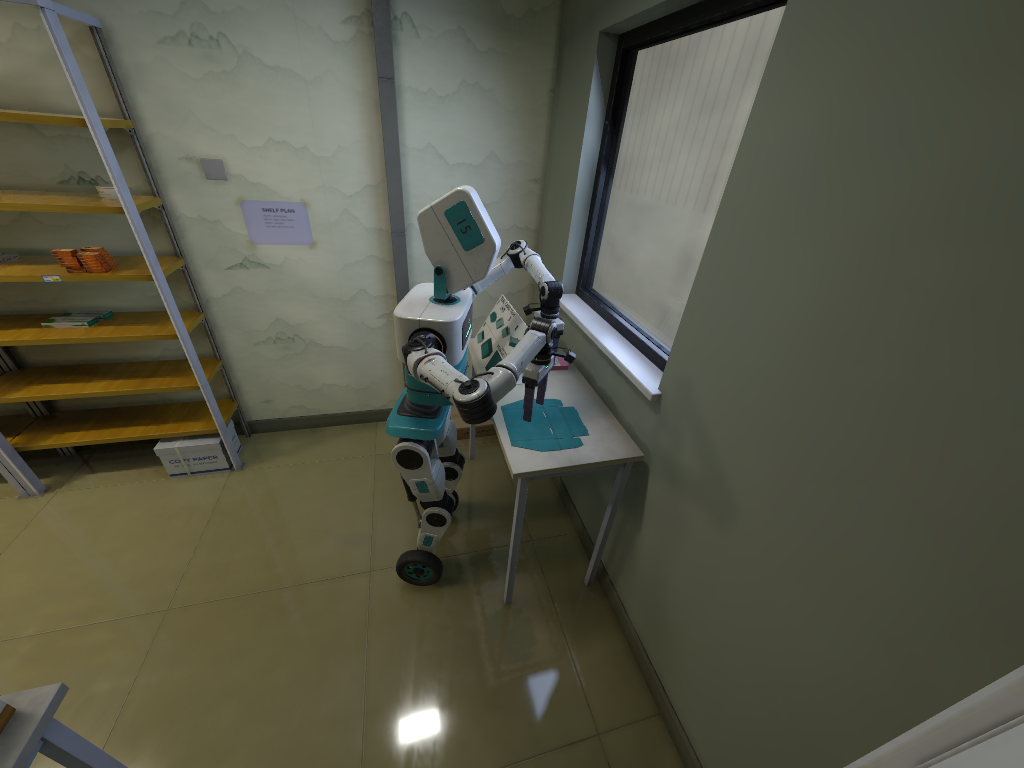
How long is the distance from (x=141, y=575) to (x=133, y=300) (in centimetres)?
134.1

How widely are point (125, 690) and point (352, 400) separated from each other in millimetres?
1606

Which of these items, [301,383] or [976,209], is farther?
[301,383]

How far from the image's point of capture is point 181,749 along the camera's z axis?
1.263 metres

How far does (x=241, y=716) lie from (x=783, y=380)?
2007 mm

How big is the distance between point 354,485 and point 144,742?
3.855 feet

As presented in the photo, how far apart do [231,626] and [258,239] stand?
178.4 centimetres

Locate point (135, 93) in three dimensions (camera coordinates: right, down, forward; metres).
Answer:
(-1.553, -1.198, 1.587)

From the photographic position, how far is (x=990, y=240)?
0.555 metres

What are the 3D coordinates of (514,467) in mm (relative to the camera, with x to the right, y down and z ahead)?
(8, 277, 1278)

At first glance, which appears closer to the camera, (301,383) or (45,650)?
(45,650)

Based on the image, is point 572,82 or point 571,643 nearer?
point 571,643

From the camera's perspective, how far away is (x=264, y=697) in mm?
1393

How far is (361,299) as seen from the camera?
2266 millimetres

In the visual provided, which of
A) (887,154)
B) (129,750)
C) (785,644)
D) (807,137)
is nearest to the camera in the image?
(887,154)

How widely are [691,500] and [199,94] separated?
2512mm

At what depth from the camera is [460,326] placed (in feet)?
3.859

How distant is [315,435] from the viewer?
257.2 centimetres

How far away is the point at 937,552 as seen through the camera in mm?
638

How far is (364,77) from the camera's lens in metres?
1.742

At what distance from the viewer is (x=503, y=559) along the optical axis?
192.0 centimetres

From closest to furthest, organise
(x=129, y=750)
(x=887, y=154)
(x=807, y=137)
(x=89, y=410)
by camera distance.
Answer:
(x=887, y=154) < (x=807, y=137) < (x=129, y=750) < (x=89, y=410)

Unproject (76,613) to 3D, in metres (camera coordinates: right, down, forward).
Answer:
(-1.781, 0.938, 1.574)
